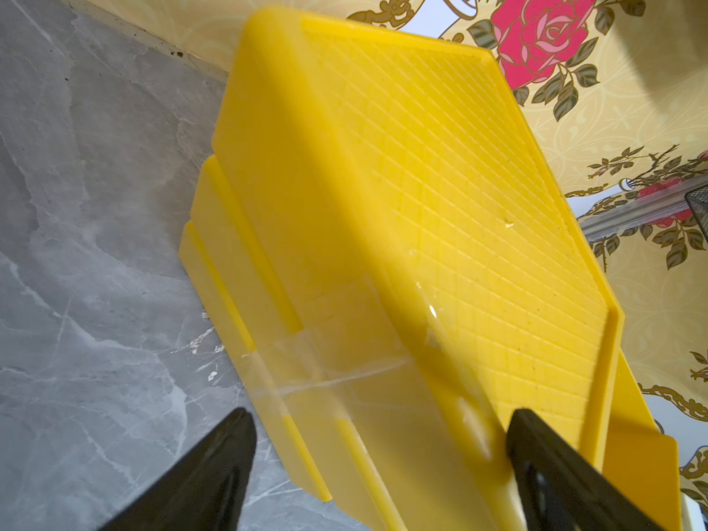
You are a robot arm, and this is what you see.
Of the two, the surface at column 554, row 227 and the surface at column 575, row 362, the farther is the surface at column 554, row 227.
From the camera's viewpoint, the closer of the surface at column 493, row 485 and the surface at column 630, row 244 is the surface at column 493, row 485.
The camera depth at the surface at column 416, row 287 is 8.9 centimeters.
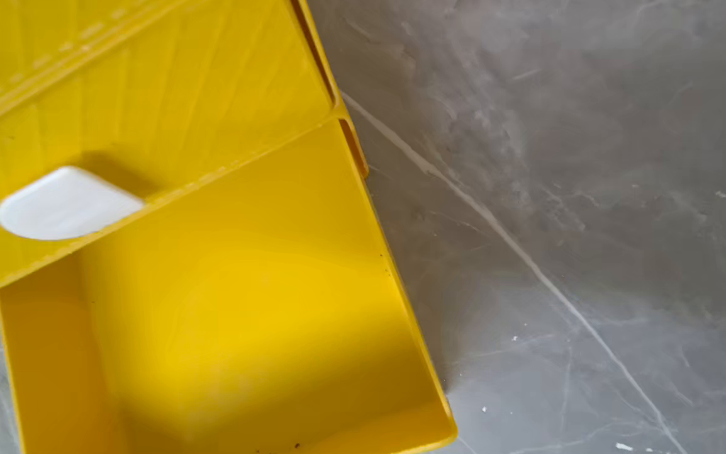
Of the two, the surface at column 506, row 364 and the surface at column 258, row 65, the farther is the surface at column 506, row 364.
From the camera's viewpoint, the closer of the surface at column 627, row 422 and the surface at column 145, row 300 is the surface at column 627, row 422.
The camera depth at the surface at column 249, row 272 is 23.0 centimeters.
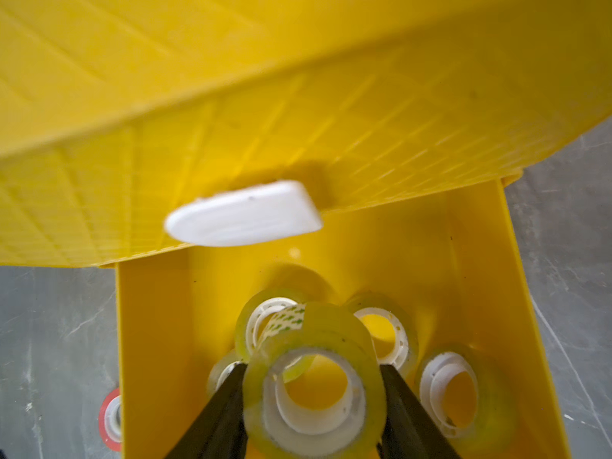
Of the two, the surface at column 141, row 213 and the surface at column 575, row 236, the farther is the surface at column 575, row 236.
From the camera's viewpoint, the closer of the surface at column 75, row 325 and the surface at column 414, row 338 is the surface at column 414, row 338.
The camera depth at the surface at column 53, row 25 is 4.0 centimeters.
